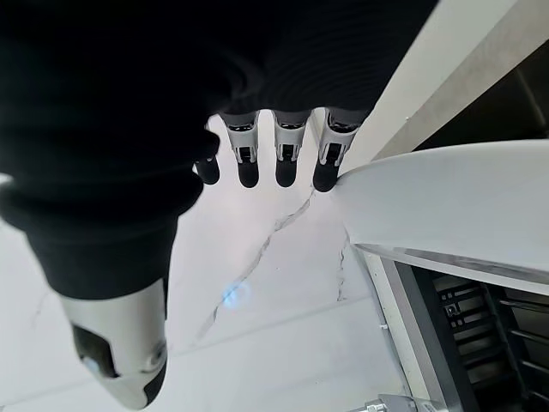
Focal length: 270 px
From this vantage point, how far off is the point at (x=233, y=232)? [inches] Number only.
20.1

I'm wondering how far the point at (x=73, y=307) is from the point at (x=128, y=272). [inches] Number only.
0.7

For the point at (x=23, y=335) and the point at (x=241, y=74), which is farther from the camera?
point at (x=23, y=335)

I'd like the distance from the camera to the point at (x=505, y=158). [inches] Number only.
3.2

